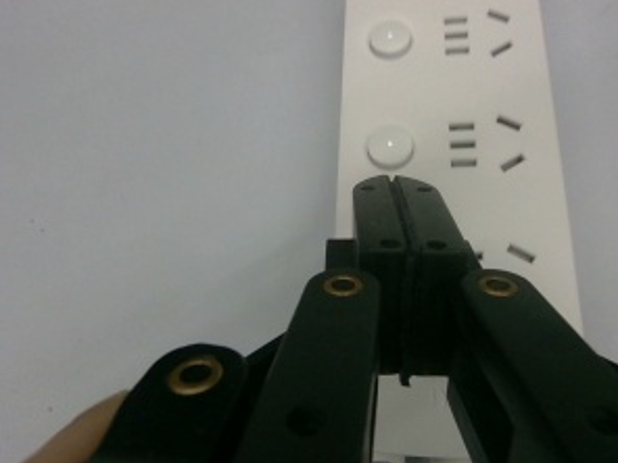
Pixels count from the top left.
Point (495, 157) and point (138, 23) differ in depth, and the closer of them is point (495, 157).
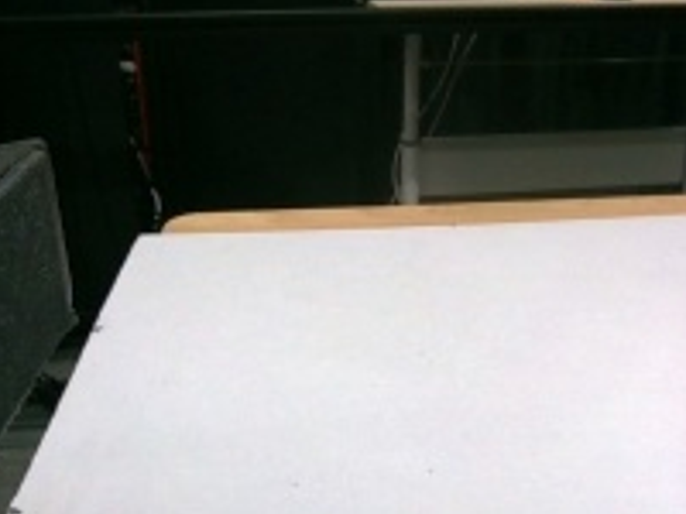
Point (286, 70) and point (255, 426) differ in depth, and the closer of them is point (255, 426).
